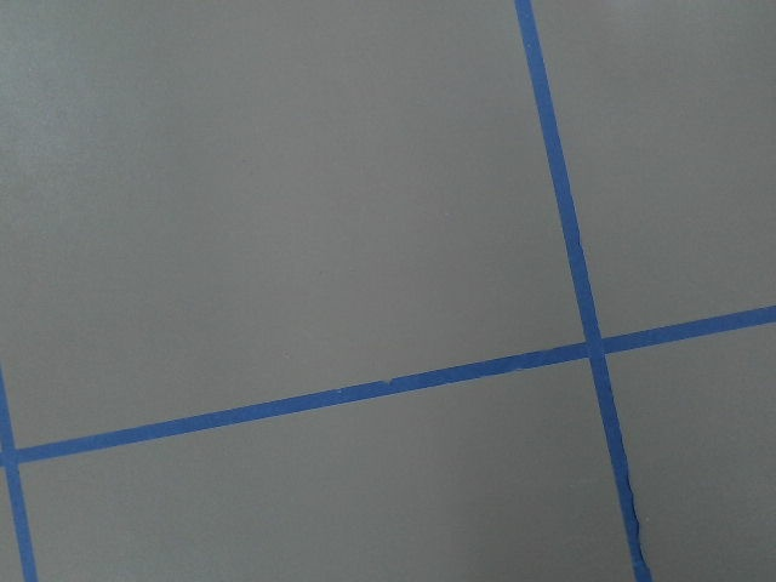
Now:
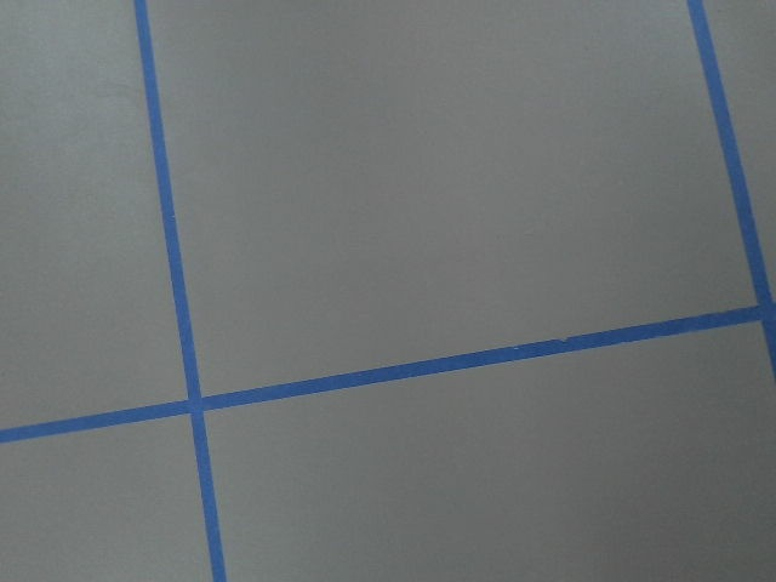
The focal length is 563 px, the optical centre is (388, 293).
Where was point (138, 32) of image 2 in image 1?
out of view
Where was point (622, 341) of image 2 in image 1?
[447, 382]
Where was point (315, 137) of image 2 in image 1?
[125, 167]
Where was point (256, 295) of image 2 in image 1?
[67, 339]
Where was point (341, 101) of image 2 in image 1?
[151, 126]
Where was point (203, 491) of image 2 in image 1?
[20, 548]
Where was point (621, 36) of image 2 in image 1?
[445, 53]
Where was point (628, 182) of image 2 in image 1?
[453, 212]
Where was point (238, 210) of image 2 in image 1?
[45, 247]
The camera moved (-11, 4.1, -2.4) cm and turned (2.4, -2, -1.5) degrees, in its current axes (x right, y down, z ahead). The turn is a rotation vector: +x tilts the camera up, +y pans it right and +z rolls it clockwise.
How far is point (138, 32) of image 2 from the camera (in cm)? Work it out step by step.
Match in image 1: out of view, so can't triangulate
Depth by eye ≈ 43.7 cm
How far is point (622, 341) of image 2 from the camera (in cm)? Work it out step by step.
Match in image 1: (447, 382)
Lens distortion: small
Without the rotation = (447, 382) rotated by (-2.4, 2, 1.5) degrees = (465, 409)
Parallax in x = 465 - 622 = -157 px
Pixels from centre = 465 - 388 = 77 px
Depth = (focal length × move right - pixels from centre × move ahead) / parallax = (563 × (-11) - 77 × (-2.4)) / (-157) = (-6193 - (-184.8)) / (-157) = -6008.2 / (-157) = 38.3 cm
